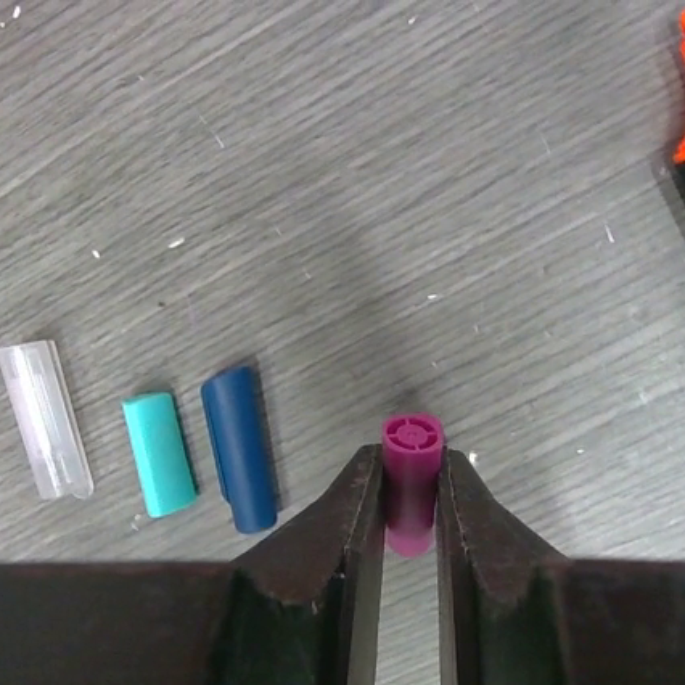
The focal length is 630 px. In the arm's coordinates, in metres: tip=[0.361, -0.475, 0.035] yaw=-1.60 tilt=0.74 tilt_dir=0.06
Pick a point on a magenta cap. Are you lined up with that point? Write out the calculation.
Magenta cap: pixel (412, 438)
Going straight down, the gripper lands at: (406, 460)
Offset right in the picture: about 0.003 m
Offset up in the picture: about 0.011 m
Picture right, in the arm's axes = (cos(yaw), sin(yaw)) = (cos(-1.60), sin(-1.60)) = (-0.029, -1.000)
Picture up, in the arm's axes = (-sin(yaw), cos(yaw)) = (1.000, -0.029)
Move = offset right * picture right + offset up * picture up = 0.003 * (-0.029, -1.000) + 0.011 * (1.000, -0.029) = (0.011, -0.003) m
New position = tip + move = (0.361, -0.475) + (0.011, -0.003) = (0.372, -0.478) m
Length of the move = sqrt(0.011^2 + (-0.003)^2) = 0.011 m
Lined up (within 0.02 m)? 0.011 < 0.02, so yes
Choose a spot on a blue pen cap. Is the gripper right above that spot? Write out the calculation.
Blue pen cap: pixel (233, 425)
Going straight down, the gripper lands at: (406, 460)
Offset right in the picture: about -0.042 m
Offset up in the picture: about 0.007 m
Picture right, in the arm's axes = (cos(yaw), sin(yaw)) = (cos(-1.60), sin(-1.60)) = (-0.029, -1.000)
Picture up, in the arm's axes = (-sin(yaw), cos(yaw)) = (1.000, -0.029)
Move = offset right * picture right + offset up * picture up = -0.042 * (-0.029, -1.000) + 0.007 * (1.000, -0.029) = (0.008, 0.042) m
New position = tip + move = (0.361, -0.475) + (0.008, 0.042) = (0.369, -0.433) m
Length of the move = sqrt(0.008^2 + 0.042^2) = 0.043 m
Lined up (within 0.02 m)? 0.043 >= 0.02, so no
